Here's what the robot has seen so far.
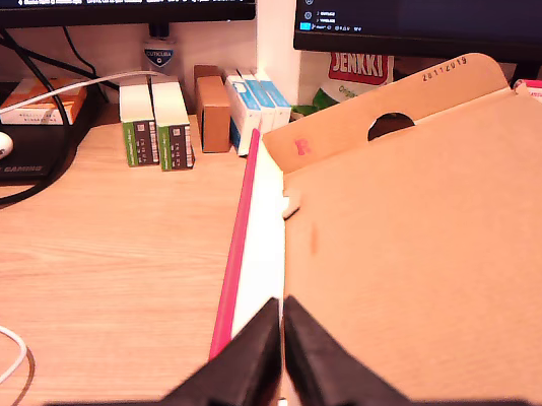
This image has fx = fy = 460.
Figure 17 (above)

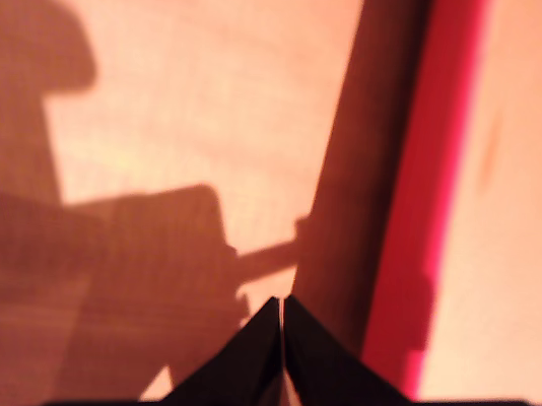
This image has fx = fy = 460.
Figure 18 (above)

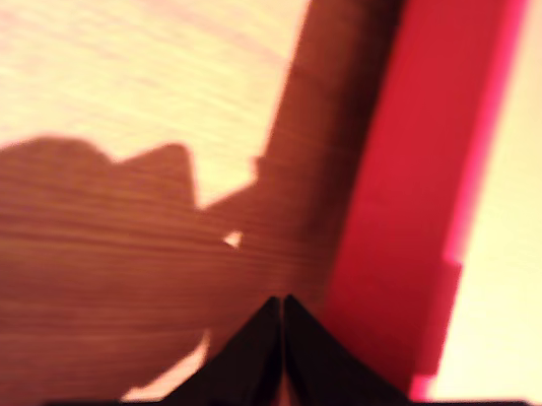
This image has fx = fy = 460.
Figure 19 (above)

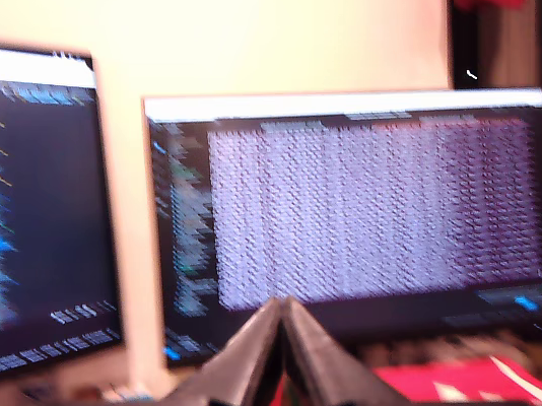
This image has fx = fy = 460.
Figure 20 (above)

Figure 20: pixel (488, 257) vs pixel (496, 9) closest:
pixel (488, 257)
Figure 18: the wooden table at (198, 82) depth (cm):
16
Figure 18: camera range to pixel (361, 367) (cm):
9
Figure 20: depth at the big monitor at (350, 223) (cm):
59
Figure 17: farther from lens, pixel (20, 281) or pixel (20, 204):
pixel (20, 204)
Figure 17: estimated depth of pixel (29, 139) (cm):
48
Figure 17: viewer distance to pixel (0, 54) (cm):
56
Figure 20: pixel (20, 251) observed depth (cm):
53
